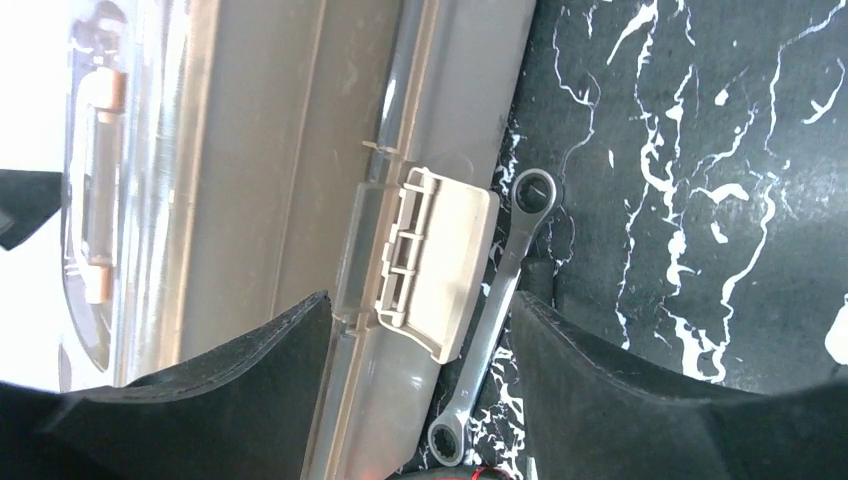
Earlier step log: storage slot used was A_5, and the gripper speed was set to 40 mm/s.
Measure the width of the beige latch seen at (432, 262) from the image. In m, please. Tell me briefly. Answer: Around 0.049 metres across.
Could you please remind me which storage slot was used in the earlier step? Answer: The storage slot used in the earlier step was A_5.
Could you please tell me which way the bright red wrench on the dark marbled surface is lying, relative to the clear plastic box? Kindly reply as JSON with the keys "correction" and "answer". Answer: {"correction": "The wrench is silver-grey metal, not bright red.", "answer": "It lies roughly alongside the box."}
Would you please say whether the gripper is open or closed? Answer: It is open.
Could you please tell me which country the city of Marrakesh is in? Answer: Morocco.
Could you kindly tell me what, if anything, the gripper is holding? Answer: The gripper does not appear to be holding anything, as there is an open gap between its fingers.
